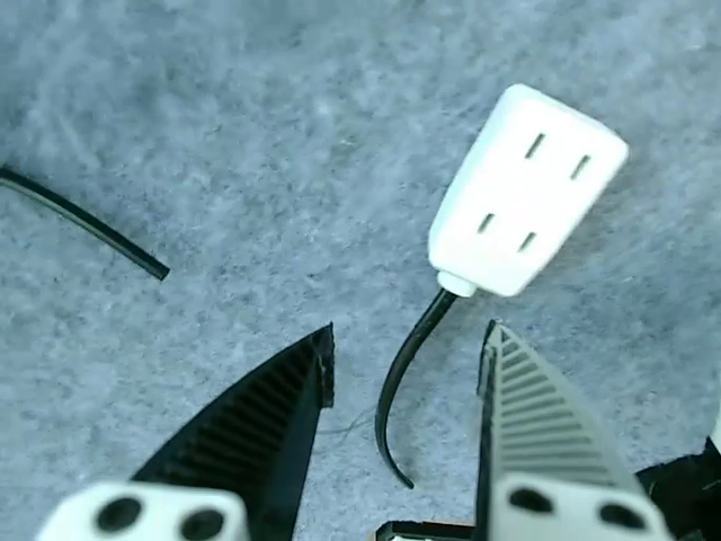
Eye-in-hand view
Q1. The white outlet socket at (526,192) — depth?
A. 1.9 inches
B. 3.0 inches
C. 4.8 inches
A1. C. 4.8 inches

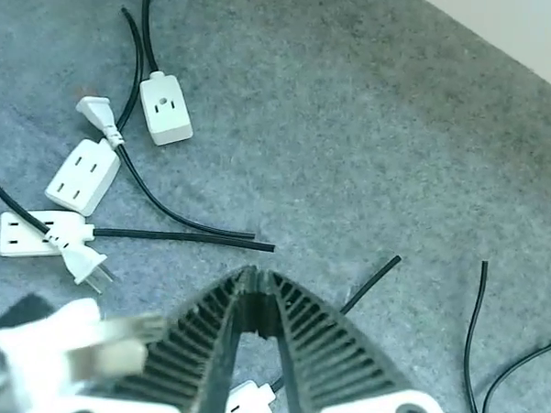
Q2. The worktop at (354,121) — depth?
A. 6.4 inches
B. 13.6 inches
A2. B. 13.6 inches

